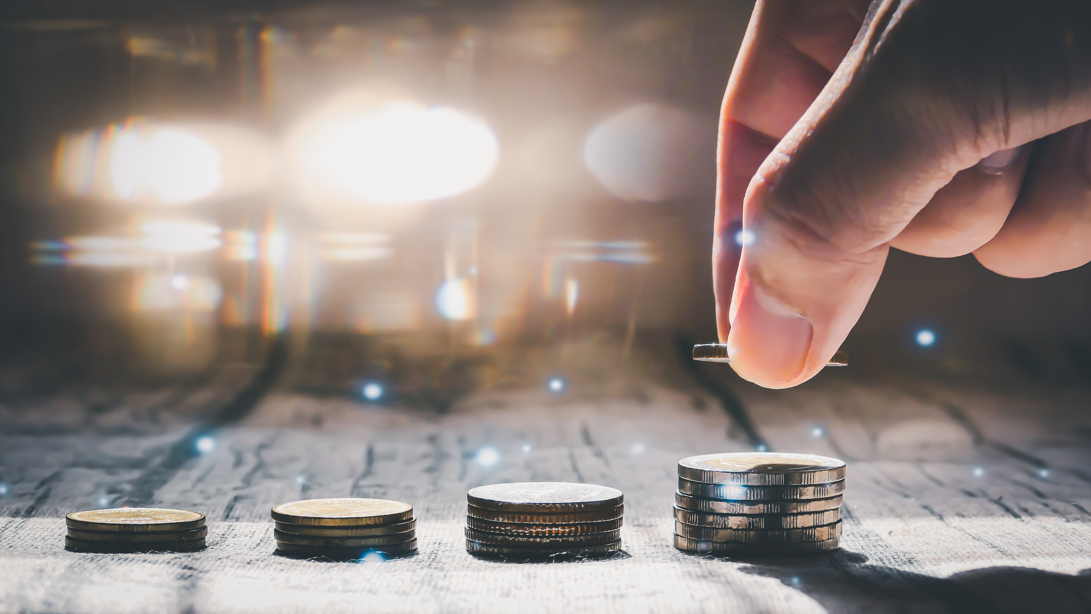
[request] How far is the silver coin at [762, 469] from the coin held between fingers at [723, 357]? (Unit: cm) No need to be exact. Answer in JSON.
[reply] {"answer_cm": 2}
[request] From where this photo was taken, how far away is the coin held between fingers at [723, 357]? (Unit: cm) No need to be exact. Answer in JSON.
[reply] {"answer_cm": 20}
